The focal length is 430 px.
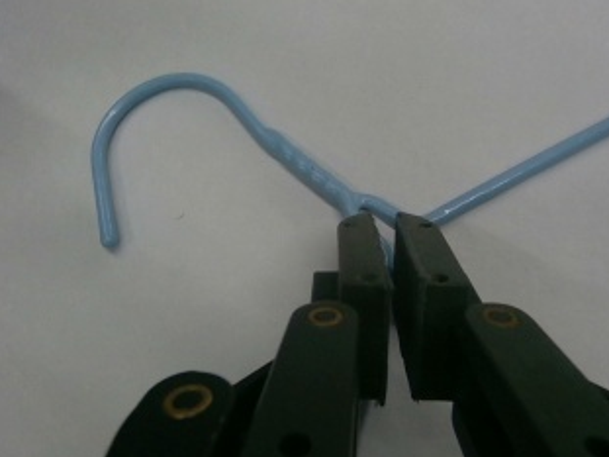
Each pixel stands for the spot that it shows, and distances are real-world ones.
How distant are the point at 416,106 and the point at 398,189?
0.090 feet

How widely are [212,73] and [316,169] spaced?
51mm

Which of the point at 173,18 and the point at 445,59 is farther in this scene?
the point at 173,18

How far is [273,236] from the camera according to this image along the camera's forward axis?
121 mm

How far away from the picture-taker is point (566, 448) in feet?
0.135

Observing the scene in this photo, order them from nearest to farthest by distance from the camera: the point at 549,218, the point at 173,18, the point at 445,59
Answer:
the point at 549,218 → the point at 445,59 → the point at 173,18

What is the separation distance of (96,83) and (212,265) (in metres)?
0.078

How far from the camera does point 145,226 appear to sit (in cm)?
12.8

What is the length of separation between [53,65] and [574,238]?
0.571ft

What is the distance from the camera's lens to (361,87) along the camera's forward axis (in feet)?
0.430

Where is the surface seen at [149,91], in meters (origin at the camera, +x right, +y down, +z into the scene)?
(-0.050, -0.045, 0.144)

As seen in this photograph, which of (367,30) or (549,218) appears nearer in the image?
(549,218)

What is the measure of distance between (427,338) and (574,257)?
0.198ft

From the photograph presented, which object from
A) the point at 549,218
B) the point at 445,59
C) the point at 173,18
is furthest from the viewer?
the point at 173,18

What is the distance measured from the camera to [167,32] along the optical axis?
151 mm

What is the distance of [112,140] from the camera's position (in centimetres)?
14.0

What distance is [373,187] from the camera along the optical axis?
120 mm

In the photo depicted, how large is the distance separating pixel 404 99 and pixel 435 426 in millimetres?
91

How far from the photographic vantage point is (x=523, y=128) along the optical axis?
0.117 metres

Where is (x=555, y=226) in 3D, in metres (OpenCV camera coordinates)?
(0.067, -0.001, 0.107)

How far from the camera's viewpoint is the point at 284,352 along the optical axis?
0.059 metres

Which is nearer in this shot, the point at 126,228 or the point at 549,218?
the point at 549,218

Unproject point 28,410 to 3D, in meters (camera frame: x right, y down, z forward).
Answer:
(-0.072, 0.048, 0.117)
